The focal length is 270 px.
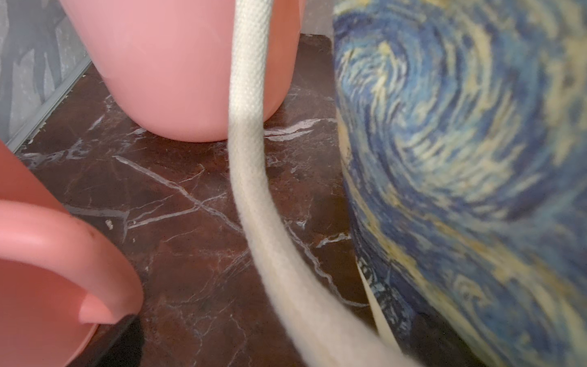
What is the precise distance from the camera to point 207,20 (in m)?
0.143

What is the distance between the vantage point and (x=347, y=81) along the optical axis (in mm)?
83

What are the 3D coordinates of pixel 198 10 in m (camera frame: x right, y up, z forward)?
(-0.050, 0.085, 0.137)

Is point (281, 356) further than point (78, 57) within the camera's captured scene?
No

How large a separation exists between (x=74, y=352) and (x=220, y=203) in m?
0.114

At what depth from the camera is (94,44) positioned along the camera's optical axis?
0.164 metres

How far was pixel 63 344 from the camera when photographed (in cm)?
12.9

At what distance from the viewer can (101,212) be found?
19.0cm

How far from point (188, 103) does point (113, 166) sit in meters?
0.088

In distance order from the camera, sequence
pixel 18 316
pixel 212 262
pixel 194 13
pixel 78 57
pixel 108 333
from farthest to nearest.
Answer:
1. pixel 78 57
2. pixel 212 262
3. pixel 194 13
4. pixel 18 316
5. pixel 108 333

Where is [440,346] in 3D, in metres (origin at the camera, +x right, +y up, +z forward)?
(0.042, -0.044, 0.084)

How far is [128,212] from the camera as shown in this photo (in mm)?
193

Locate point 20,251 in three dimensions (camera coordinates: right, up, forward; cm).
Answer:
(-7.8, -1.8, 7.3)

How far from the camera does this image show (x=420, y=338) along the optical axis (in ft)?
0.313

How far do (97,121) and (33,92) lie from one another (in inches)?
5.91

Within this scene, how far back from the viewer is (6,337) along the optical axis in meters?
0.100

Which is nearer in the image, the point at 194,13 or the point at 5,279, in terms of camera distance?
the point at 5,279

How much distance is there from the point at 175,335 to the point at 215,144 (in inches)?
5.61

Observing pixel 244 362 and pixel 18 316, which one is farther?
pixel 244 362

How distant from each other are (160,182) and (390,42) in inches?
7.69

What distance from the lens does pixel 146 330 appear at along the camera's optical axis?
153 mm

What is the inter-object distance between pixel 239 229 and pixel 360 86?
141 millimetres

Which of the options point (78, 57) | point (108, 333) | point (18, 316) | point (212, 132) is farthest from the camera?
point (78, 57)
